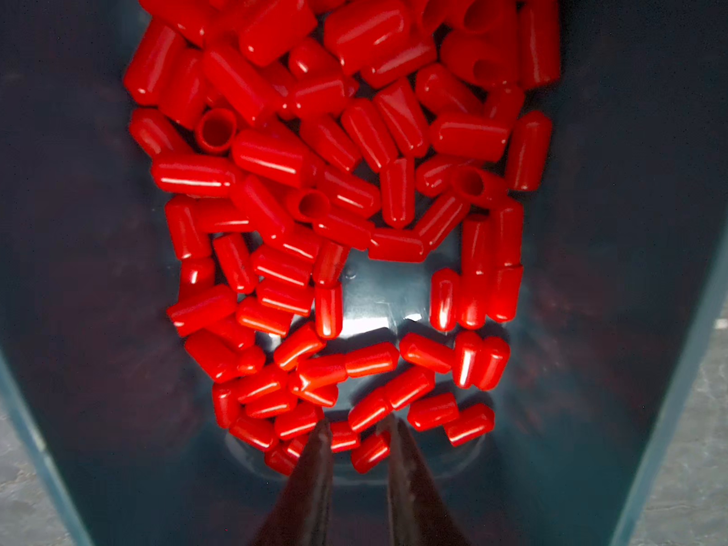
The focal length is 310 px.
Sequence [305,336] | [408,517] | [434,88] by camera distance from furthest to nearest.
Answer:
[305,336]
[434,88]
[408,517]

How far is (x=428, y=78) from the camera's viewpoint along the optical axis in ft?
0.327

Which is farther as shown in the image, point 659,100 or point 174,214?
point 174,214

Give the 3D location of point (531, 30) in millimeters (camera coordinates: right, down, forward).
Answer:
(51, -69, 94)

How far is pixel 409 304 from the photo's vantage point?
0.450 feet

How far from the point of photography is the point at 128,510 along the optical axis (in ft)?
0.339

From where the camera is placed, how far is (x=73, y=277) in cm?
8.4

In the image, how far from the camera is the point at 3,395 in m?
0.072

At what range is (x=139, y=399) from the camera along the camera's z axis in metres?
0.107

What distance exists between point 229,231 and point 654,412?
0.451ft

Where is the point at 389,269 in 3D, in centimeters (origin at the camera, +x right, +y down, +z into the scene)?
(1.1, -0.2, 13.1)

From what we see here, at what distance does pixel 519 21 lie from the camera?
0.095 meters

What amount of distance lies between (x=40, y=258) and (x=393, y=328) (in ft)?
0.389

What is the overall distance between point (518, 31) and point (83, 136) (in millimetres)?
134

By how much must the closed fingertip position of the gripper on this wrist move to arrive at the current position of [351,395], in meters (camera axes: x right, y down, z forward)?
(-0.004, 0.007, 0.054)

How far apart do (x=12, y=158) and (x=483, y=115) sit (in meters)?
0.130

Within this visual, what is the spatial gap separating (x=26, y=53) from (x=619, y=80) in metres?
0.149

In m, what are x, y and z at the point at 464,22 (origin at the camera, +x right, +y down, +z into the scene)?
(0.029, -0.068, 0.088)

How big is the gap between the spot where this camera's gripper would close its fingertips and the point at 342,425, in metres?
0.059

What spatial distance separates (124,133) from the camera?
0.098 metres

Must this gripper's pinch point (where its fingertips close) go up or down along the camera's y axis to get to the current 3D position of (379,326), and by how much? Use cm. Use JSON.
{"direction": "up", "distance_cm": 2.6}

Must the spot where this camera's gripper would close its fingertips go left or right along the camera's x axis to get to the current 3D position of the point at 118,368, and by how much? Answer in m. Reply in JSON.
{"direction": "left", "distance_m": 0.079}

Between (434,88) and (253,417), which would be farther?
(253,417)

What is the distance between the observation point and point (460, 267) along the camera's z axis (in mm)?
131

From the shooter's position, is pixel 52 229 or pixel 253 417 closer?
pixel 52 229

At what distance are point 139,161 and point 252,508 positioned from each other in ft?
0.485

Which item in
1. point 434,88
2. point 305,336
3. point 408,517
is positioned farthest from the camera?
point 305,336
